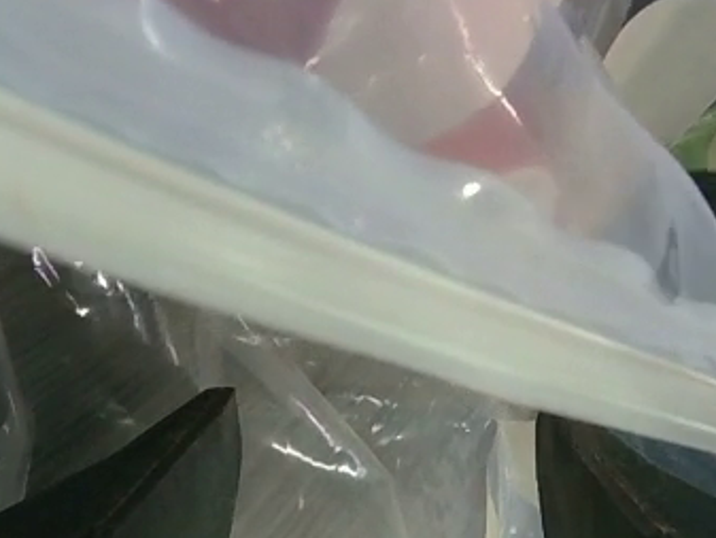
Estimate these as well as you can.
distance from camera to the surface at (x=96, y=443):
5.5 inches
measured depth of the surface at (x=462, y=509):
11.1 inches
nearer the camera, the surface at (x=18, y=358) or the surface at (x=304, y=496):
the surface at (x=18, y=358)
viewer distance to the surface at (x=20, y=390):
5.0 inches
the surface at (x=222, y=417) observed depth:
5.2 inches
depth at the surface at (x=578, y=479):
4.4 inches
